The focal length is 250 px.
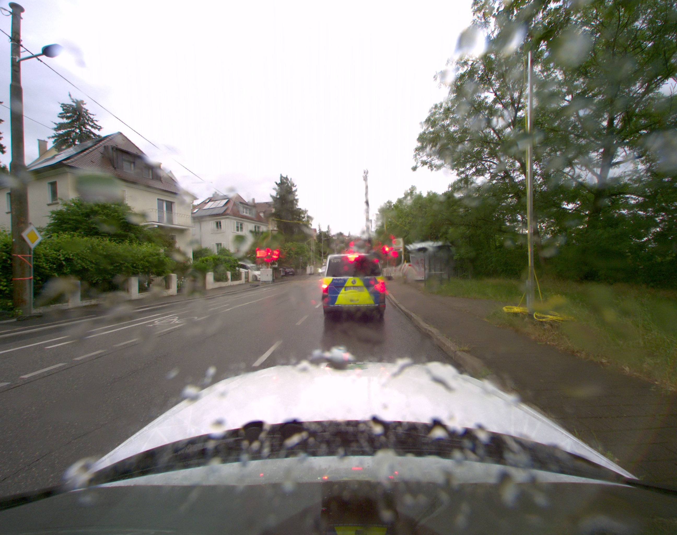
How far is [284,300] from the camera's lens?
1202 centimetres

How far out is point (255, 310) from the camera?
911 cm

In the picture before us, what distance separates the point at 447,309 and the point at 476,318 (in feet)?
5.26

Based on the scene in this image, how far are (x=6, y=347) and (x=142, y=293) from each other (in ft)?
25.9

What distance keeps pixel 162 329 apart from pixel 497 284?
14399 mm

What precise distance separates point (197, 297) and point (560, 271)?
1762 centimetres

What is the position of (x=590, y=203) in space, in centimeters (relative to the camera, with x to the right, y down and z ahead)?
(1210, -304, 1240)

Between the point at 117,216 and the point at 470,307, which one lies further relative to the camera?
the point at 117,216

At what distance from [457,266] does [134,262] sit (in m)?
21.9

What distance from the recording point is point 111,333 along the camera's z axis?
5912 millimetres

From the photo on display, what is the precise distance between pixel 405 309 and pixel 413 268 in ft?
36.5

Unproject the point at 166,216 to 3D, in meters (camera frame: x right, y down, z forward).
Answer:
(-14.90, -4.11, 21.37)

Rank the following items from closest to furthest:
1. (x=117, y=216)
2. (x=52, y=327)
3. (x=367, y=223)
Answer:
(x=52, y=327)
(x=117, y=216)
(x=367, y=223)

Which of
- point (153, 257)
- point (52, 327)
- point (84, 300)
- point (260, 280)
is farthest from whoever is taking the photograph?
point (260, 280)

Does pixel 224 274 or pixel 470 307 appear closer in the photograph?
pixel 470 307

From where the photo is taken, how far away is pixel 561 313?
483cm

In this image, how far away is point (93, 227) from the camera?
13435 mm

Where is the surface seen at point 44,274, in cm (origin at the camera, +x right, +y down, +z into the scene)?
(-1030, 30, 874)

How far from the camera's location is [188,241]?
24109mm

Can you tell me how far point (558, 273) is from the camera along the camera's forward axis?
1232cm

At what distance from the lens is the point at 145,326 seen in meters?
6.70

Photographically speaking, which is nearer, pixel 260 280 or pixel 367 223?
pixel 260 280

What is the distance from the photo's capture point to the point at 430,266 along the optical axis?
61.7 feet
